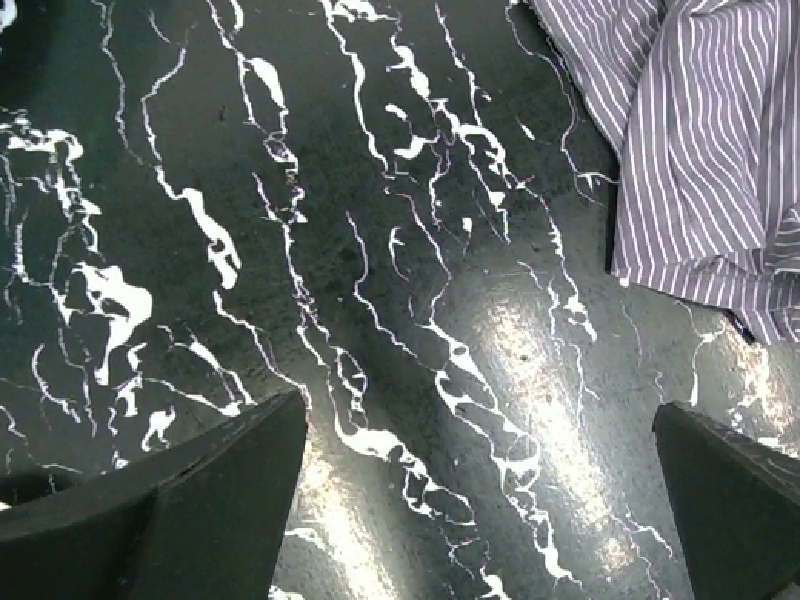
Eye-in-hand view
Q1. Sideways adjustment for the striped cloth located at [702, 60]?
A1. The lateral move that lines the hand up with the striped cloth is 10.8 cm right.

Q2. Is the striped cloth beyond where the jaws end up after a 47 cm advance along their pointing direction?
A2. no

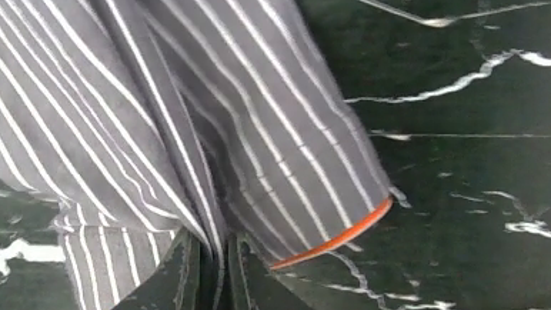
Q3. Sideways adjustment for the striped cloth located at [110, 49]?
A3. The lateral move that lines the hand up with the striped cloth is 2.6 cm left.

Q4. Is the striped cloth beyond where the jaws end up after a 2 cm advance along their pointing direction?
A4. yes

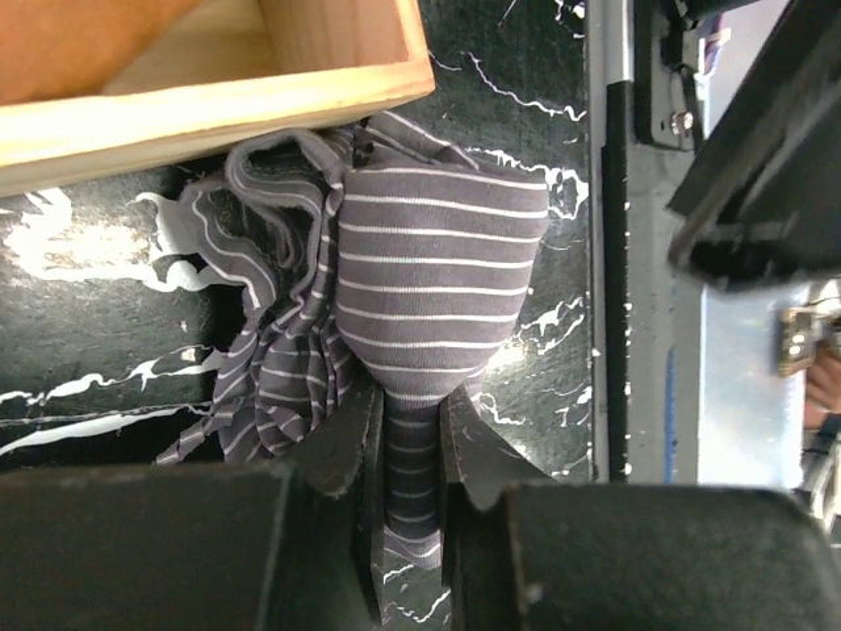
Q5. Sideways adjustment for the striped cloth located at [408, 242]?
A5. The lateral move that lines the hand up with the striped cloth located at [408, 242] is 0.1 cm left.

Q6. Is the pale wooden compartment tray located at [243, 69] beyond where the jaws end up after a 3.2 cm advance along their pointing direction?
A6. yes

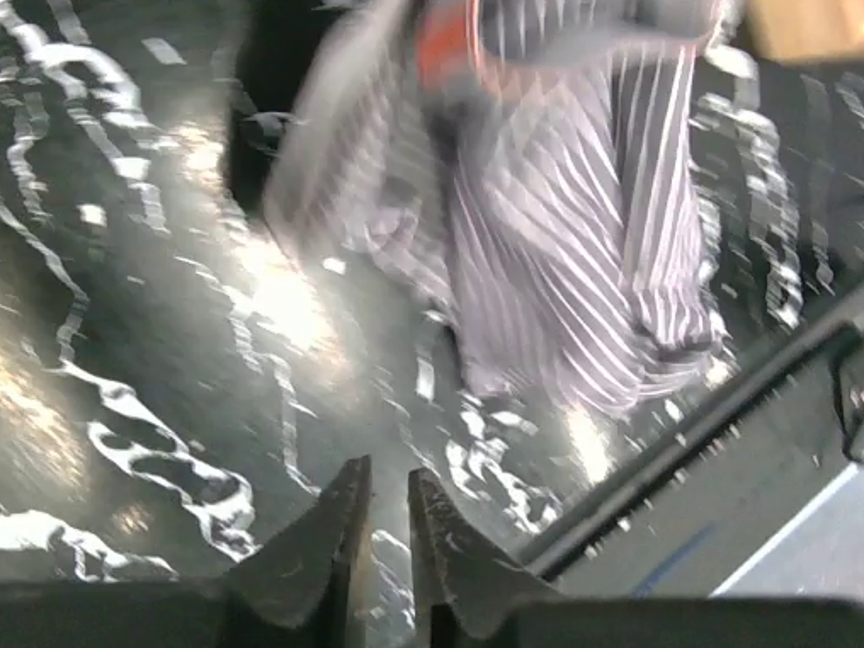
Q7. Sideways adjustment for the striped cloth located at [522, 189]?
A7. The lateral move that lines the hand up with the striped cloth is 4.9 cm right.

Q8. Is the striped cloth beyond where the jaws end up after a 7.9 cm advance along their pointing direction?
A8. yes

